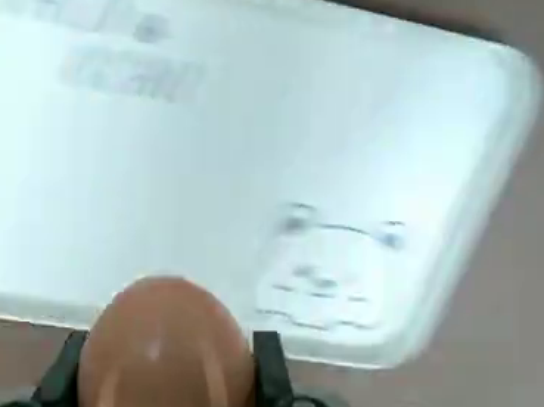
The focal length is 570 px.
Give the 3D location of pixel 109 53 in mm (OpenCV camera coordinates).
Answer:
(-83, -77, 280)

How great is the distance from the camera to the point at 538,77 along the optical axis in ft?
1.073

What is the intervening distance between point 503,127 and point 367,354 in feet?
0.564

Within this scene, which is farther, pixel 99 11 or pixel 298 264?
pixel 298 264

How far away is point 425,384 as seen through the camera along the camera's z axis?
0.426 meters

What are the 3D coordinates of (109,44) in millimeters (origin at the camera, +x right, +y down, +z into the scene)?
(-83, -81, 278)

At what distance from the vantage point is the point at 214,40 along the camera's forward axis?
287mm

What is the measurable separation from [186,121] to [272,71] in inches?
2.09

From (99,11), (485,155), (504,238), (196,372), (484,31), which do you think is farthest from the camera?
(504,238)

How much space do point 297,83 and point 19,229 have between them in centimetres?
17.8

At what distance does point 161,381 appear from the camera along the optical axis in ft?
0.410

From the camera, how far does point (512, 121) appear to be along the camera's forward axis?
13.13 inches

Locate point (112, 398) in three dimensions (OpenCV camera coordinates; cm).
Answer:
(-3.5, 4.2, 12.4)

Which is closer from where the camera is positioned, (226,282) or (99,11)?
(99,11)

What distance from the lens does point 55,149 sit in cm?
30.0

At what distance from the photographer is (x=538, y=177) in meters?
0.358

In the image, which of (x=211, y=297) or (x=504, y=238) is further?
(x=504, y=238)

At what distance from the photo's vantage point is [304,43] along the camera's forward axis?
0.295 metres

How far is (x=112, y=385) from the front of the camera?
12.4 cm

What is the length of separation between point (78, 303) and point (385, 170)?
0.201 m

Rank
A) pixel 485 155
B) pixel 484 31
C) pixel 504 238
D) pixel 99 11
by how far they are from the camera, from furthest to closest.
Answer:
pixel 504 238
pixel 485 155
pixel 484 31
pixel 99 11

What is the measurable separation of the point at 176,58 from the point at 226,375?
0.651ft

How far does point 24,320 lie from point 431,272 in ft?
0.843
